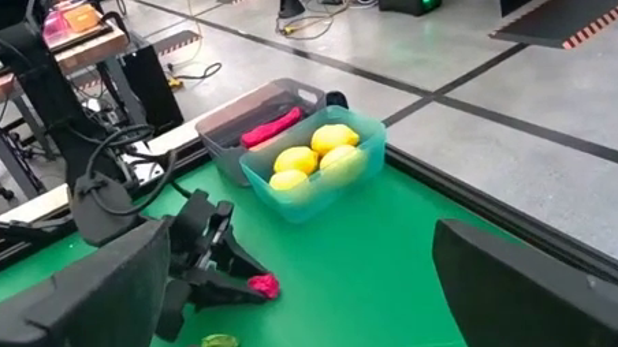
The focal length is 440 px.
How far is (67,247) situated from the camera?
68.5 centimetres

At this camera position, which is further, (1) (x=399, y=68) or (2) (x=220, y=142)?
(1) (x=399, y=68)

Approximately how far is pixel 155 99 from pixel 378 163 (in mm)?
2376

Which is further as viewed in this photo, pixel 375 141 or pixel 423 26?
pixel 423 26

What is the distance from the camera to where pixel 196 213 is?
47.9 centimetres

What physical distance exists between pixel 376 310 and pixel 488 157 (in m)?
1.729

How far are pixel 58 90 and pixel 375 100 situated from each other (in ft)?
7.631

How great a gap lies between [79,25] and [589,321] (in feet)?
7.851

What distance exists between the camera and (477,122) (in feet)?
7.454

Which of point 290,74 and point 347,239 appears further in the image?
point 290,74

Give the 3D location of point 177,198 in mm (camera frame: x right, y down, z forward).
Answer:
(-224, 43, 737)

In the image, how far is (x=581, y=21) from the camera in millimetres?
2892

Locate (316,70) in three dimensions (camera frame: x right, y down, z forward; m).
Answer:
(0.046, -0.740, 3.211)

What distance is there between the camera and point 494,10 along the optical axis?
336.5 cm

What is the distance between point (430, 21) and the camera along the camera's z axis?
3462mm

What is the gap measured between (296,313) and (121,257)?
439mm

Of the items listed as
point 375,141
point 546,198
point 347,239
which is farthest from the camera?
point 546,198

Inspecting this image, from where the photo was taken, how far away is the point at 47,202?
0.799 m

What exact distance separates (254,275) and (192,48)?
414.8 cm

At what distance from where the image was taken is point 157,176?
30.56 inches

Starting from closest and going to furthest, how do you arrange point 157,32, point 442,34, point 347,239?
point 347,239, point 442,34, point 157,32

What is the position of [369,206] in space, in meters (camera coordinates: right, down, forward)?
(0.079, 0.044, 0.612)

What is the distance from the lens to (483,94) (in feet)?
8.103
